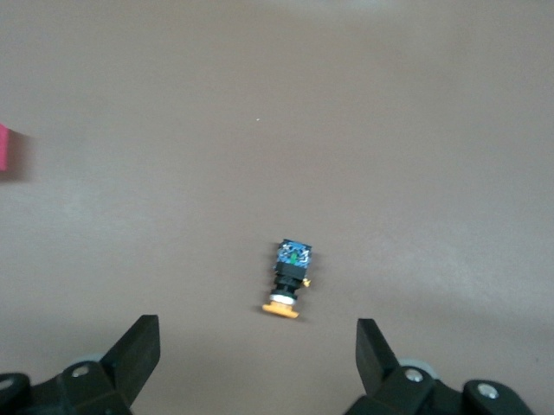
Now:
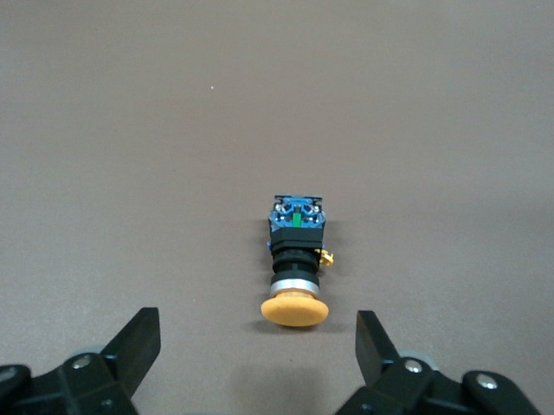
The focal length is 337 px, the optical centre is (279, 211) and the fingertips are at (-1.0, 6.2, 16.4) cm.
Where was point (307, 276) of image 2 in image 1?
[291, 295]
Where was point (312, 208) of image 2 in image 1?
[304, 252]
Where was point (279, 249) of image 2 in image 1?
[279, 274]
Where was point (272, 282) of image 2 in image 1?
[271, 293]
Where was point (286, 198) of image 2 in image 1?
[291, 242]
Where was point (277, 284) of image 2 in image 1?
[273, 296]
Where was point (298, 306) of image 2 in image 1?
[281, 313]
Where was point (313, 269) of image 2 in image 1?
[296, 289]
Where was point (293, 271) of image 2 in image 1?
[284, 291]
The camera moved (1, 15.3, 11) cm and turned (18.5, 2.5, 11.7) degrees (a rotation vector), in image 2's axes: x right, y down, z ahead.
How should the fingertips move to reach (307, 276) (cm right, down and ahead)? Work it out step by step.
Match in image 1: (291, 295)
Lens distortion: small
Without the rotation = (291, 295) rotated by (-18.5, -2.5, -11.7) degrees = (308, 421)
Disparity in y = 421 - 276 = 145 px
Pixels from centre = 421 - 211 = 210 px
Depth = (focal length * move down - pixels from centre * move ahead) / disparity = (337 * 15.3 - 210 * 11) / 145 = (5156.1 - 2310) / 145 = 2846.1 / 145 = 19.6 cm
Right of the camera = (x - centre x) * depth / focal length = (307 - 279) * 19.6 / 337 = 1.6 cm
Down from the camera = (y - centre y) * depth / focal length = (276 - 211) * 19.6 / 337 = 3.8 cm
Offset = (right, down, depth) - fingertips = (1.6, 3.8, 19.6) - (-1.0, 6.2, 16.4) = (2.6, -2.4, 3.2) cm
Is that point where the fingertips would close? no
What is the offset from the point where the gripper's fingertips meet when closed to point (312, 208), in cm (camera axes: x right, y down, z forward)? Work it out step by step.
Match in image 1: (304, 252)
Lens distortion: small
Without the rotation = (304, 252) rotated by (-18.5, -2.5, -11.7) degrees = (311, 365)
Disparity in y = 365 - 208 = 157 px
Pixels from centre = 365 - 211 = 154 px
Depth = (focal length * move down - pixels from centre * move ahead) / disparity = (337 * 15.3 - 154 * 11) / 157 = (5156.1 - 1694) / 157 = 3462.1 / 157 = 22.1 cm
Right of the camera = (x - centre x) * depth / focal length = (312 - 279) * 22.1 / 337 = 2.2 cm
Down from the camera = (y - centre y) * depth / focal length = (208 - 211) * 22.1 / 337 = -0.2 cm
Offset = (right, down, depth) - fingertips = (2.2, -0.2, 22.1) - (-1.0, 6.2, 16.4) = (3.2, -6.4, 5.7) cm
Is that point where the fingertips would close? no
